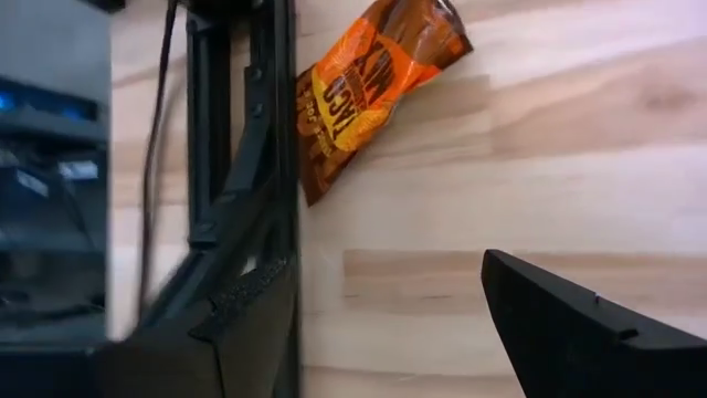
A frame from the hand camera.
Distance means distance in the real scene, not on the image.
distance between the point at column 128, row 124 and the point at column 194, row 158 - 12 cm
the point at column 187, row 313 z distance from camera - 7 cm
the point at column 424, row 199 distance from lens - 19 cm
the point at column 194, row 158 depth - 23 cm
real distance the point at column 470, row 167 to the point at column 278, row 220 - 11 cm
